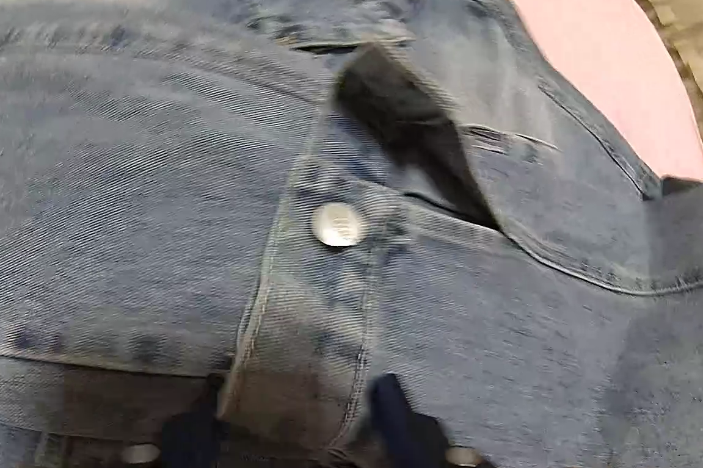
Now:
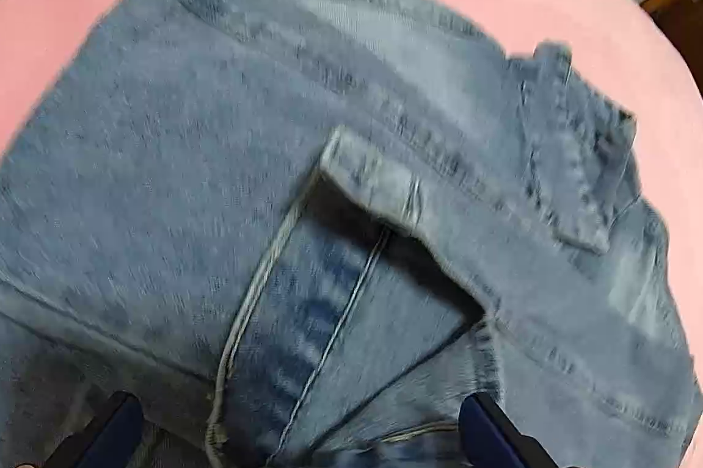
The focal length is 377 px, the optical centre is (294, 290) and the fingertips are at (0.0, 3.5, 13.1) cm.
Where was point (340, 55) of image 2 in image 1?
[6, 23]
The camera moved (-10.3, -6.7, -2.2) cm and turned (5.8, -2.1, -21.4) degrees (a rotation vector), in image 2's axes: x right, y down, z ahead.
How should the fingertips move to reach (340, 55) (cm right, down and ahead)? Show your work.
Match in image 1: (6, 23)
Lens distortion: too large to triangulate
Depth ≈ 16.2 cm
Right of the camera ≈ 2.3 cm
Down from the camera ≈ -11.8 cm
Offset = (right, down, depth) − fingertips = (2.3, -11.8, 16.2) − (0.0, 3.5, 13.1) = (2.3, -15.3, 3.1) cm
Would the fingertips close on that exact spot? no
